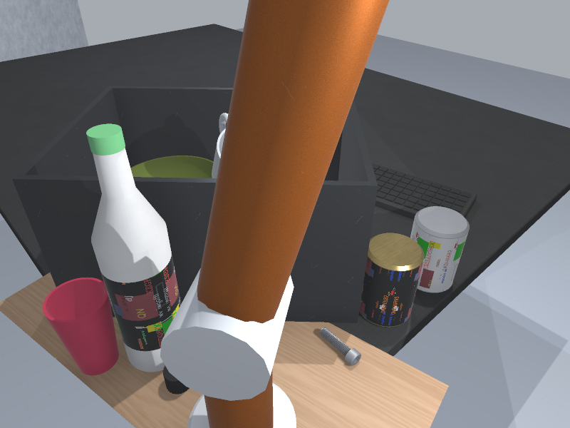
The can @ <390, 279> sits 0.543 metres from the camera.
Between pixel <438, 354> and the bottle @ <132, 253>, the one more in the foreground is the bottle @ <132, 253>.
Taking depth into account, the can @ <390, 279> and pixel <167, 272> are 0.268 metres apart.
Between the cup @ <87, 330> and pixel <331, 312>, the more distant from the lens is pixel <331, 312>.
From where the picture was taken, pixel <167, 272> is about 0.476 metres away.
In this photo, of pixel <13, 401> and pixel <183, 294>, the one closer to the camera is pixel <183, 294>.
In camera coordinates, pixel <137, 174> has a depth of 0.727 metres.
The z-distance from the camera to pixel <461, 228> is 0.597 metres.
